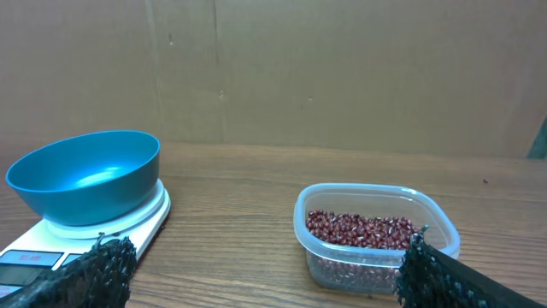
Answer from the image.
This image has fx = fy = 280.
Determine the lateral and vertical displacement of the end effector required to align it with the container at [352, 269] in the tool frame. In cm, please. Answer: Right 7.6 centimetres and down 13.7 centimetres.
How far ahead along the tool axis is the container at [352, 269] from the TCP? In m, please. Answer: ~0.120 metres.
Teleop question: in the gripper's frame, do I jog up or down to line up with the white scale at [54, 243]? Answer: Down.
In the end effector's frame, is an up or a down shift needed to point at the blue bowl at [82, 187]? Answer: Down.
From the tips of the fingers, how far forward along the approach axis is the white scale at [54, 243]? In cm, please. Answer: ~17.4 centimetres.
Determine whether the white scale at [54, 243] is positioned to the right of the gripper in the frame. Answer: No.
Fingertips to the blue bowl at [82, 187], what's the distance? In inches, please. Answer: ~10.7 inches.
